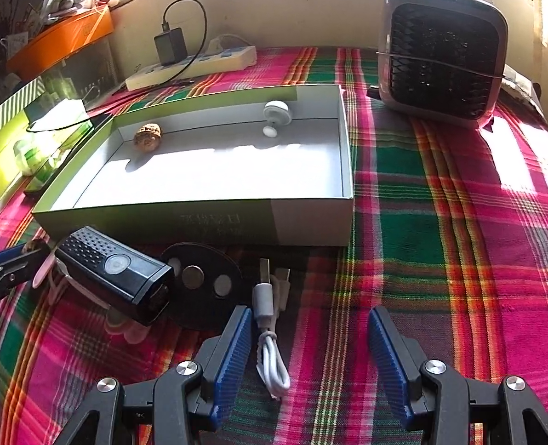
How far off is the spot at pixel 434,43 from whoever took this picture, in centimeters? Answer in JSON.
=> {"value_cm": 17.4}
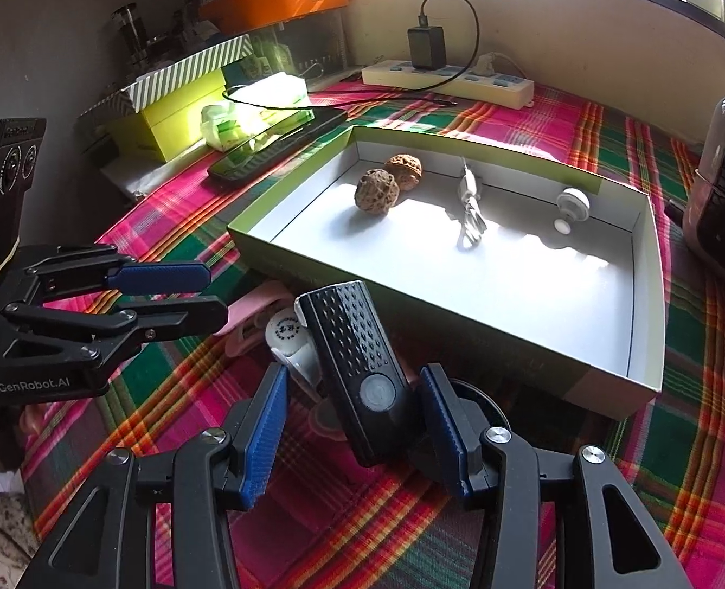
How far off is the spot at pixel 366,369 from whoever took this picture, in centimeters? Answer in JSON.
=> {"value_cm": 11.2}
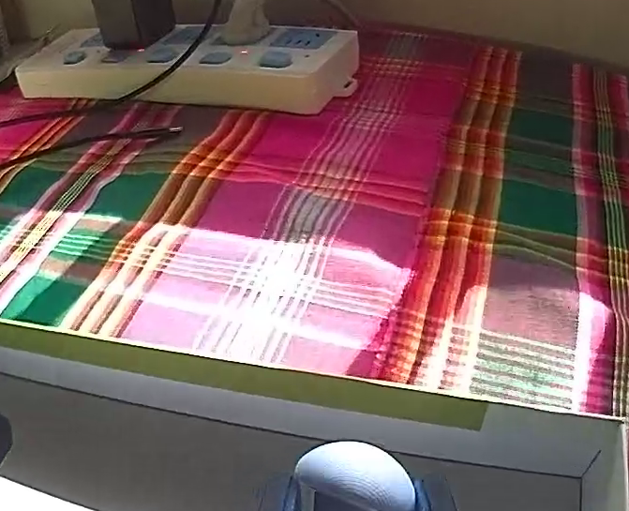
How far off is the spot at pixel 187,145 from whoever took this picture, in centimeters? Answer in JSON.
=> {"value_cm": 31.1}
